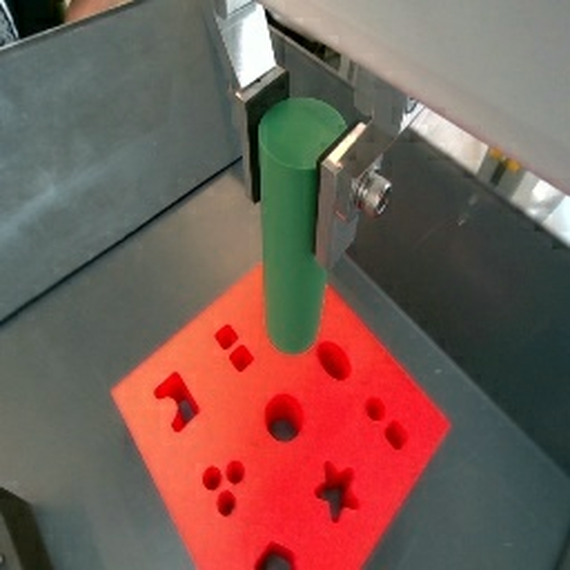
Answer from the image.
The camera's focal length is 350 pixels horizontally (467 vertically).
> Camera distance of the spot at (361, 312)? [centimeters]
Approx. 43.8 centimeters
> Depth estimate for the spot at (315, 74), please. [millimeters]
Approx. 441 millimeters
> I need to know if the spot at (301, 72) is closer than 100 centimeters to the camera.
Yes
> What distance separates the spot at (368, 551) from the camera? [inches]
Approx. 10.8 inches
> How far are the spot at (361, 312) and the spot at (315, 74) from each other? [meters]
Approx. 0.235 meters
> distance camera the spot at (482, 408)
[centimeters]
Approx. 38.8 centimeters
